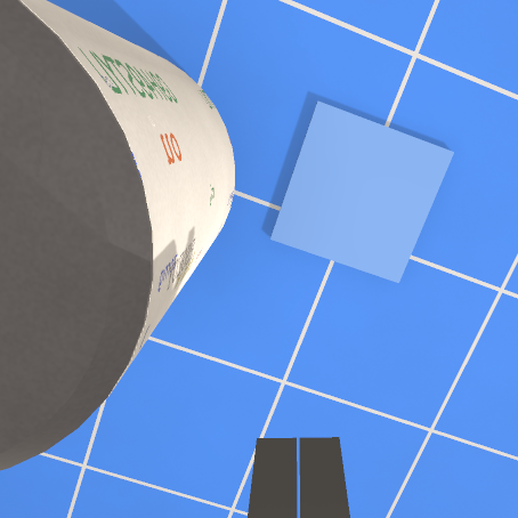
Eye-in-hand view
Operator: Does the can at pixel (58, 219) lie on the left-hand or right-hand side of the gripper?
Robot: Left!
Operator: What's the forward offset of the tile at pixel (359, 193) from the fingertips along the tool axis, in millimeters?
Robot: Roughly 45 millimeters.
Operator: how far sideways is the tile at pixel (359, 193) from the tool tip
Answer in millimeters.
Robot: Around 21 millimeters right.
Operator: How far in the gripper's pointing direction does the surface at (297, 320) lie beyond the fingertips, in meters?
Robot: Close to 0.047 meters.
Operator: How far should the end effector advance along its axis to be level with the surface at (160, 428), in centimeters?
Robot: Looks like 4.6 centimeters.
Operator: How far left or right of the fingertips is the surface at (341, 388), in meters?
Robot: Roughly 0.016 meters right.
